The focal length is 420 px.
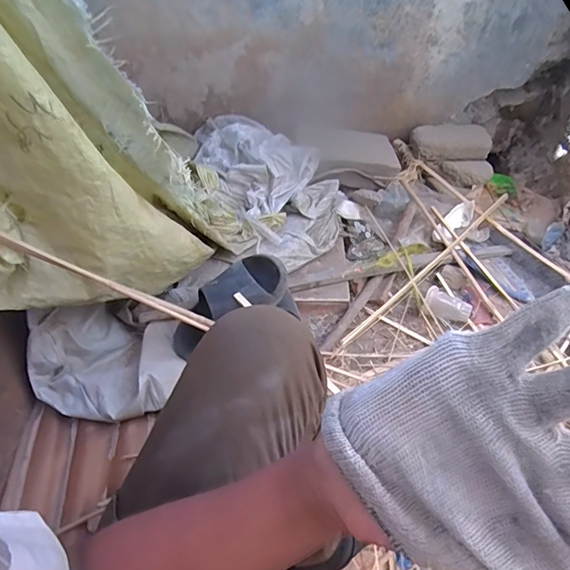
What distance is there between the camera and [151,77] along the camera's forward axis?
111.2 centimetres

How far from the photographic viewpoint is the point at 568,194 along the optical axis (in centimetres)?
108.7

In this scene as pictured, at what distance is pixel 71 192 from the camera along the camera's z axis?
0.528 meters

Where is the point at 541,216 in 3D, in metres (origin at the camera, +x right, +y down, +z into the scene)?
(0.693, -0.184, 1.139)

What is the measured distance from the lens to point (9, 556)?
0.240 m

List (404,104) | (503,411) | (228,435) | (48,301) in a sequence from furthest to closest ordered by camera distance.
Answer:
(404,104) → (48,301) → (228,435) → (503,411)

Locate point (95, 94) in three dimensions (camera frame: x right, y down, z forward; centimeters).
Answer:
(-22.4, -22.5, 50.7)

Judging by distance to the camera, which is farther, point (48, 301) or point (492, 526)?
point (48, 301)

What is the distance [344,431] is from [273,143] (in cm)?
92.1

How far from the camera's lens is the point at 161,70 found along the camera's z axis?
108.7 centimetres

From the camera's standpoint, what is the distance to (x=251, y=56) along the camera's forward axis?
3.584 ft

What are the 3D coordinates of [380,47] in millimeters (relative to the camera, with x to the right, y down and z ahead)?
(239, -597, 1076)

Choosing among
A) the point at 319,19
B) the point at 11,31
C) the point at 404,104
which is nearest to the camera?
the point at 11,31

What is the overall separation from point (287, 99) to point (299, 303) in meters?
0.596

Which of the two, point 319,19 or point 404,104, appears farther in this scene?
point 404,104

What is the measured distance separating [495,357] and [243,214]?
31.43 inches

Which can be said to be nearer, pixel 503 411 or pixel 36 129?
pixel 503 411

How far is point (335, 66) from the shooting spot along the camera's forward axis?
1115 millimetres

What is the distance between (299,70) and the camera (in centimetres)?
111.4

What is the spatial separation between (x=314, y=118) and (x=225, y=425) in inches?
41.14

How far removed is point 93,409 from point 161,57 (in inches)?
33.67

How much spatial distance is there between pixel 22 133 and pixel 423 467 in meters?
0.499

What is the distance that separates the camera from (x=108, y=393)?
0.765m
